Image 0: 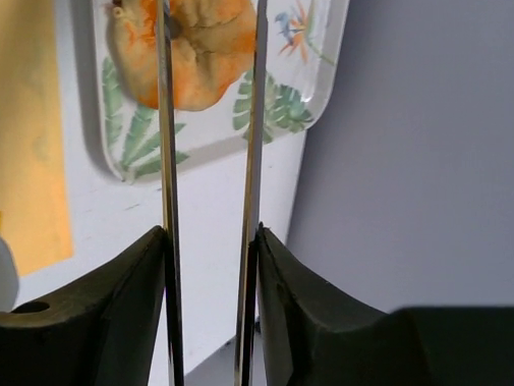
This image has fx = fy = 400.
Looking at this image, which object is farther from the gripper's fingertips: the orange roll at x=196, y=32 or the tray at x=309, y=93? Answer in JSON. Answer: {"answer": "tray"}
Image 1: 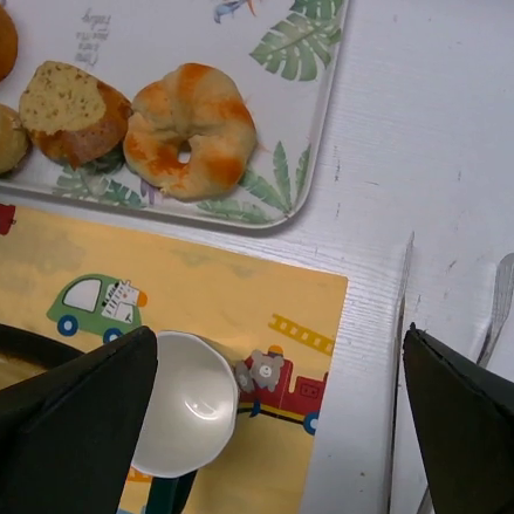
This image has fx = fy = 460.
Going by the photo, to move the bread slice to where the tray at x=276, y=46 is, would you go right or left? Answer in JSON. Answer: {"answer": "right"}
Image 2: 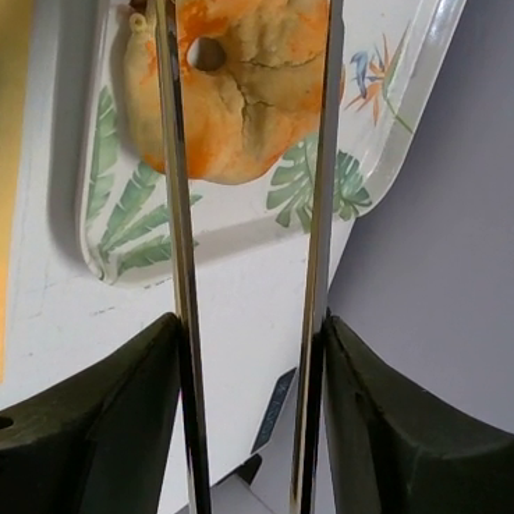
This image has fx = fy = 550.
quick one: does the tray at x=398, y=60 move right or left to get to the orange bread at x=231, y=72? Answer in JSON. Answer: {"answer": "left"}
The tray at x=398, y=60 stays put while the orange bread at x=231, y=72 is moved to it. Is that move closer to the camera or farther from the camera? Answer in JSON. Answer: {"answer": "farther"}
